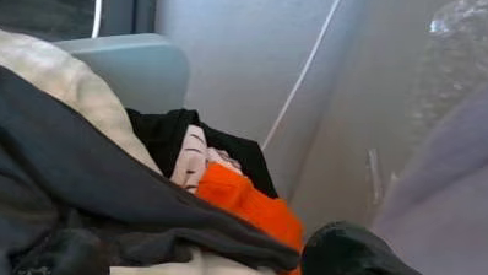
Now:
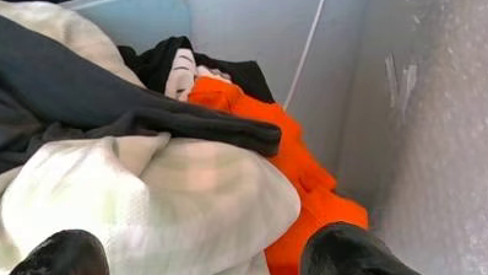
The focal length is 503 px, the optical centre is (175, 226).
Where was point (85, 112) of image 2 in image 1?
[106, 203]
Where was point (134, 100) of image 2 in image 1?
[161, 200]
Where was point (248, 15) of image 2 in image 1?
[224, 58]
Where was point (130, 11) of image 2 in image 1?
[131, 61]
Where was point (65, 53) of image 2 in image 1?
[92, 136]
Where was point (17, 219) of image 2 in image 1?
out of view
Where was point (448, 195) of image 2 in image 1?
out of view
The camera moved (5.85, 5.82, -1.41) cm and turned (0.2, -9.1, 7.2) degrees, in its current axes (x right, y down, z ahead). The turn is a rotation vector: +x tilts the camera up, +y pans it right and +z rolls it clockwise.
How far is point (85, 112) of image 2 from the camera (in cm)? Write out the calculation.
Same point in image 1: (106, 203)
Lens distortion: small
Corrected for the turn = (106, 203) rotated by (-0.2, 9.1, -7.2) degrees = (184, 209)
Disparity in x = 184 - 85 = 99 px
Pixels from centre = 184 - 175 = 9 px
Depth = (focal length * move right - pixels from centre * move ahead) / disparity = (503 * 5.85 - 9 * (-1.41)) / 99 = (2942.55 - (-12.69)) / 99 = 2955.24 / 99 = 29.9 cm
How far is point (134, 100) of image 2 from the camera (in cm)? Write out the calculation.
Same point in image 1: (161, 200)
Lens distortion: small
Corrected for the turn = (161, 200) rotated by (-0.2, 9.1, -7.2) degrees = (238, 198)
Disparity in x = 238 - 134 = 104 px
Pixels from centre = 238 - 175 = 63 px
Depth = (focal length * move right - pixels from centre * move ahead) / disparity = (503 * 5.85 - 63 * (-1.41)) / 104 = (2942.55 - (-88.83)) / 104 = 3031.38 / 104 = 29.1 cm
